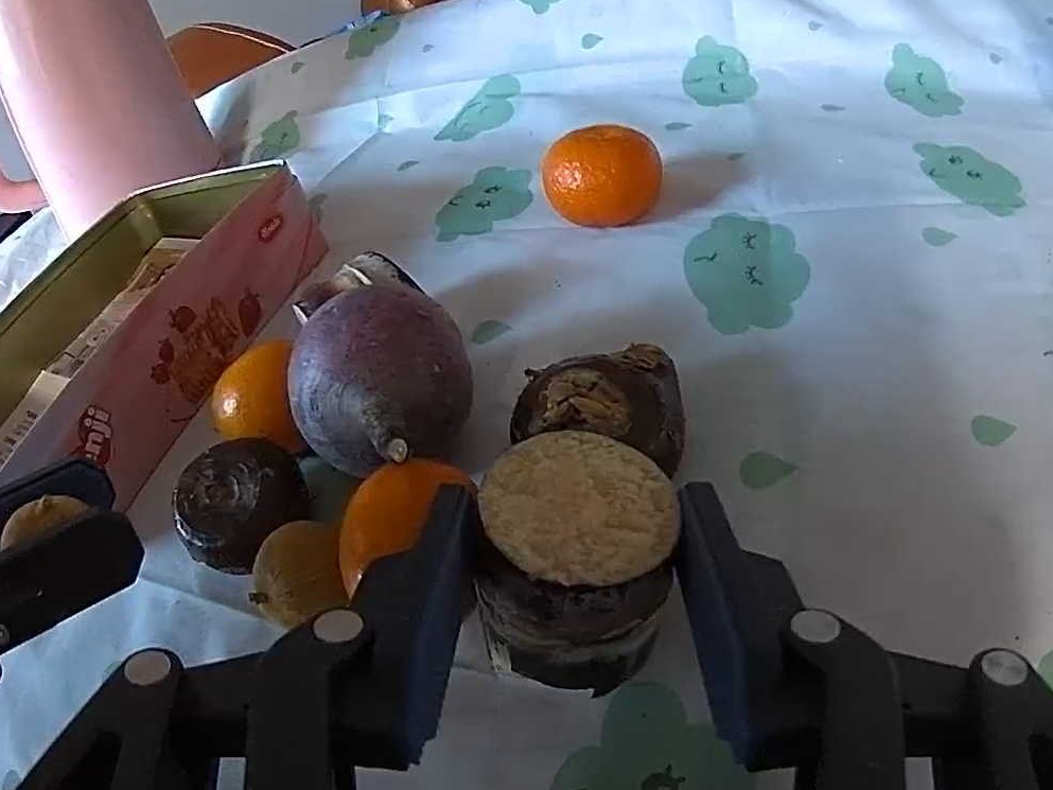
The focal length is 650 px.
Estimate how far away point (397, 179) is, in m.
0.343
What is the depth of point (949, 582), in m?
0.118
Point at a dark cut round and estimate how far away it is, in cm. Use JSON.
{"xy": [579, 559], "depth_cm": 10.2}
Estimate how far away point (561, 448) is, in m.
0.122
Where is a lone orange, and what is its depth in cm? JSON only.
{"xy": [602, 175], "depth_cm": 24.0}
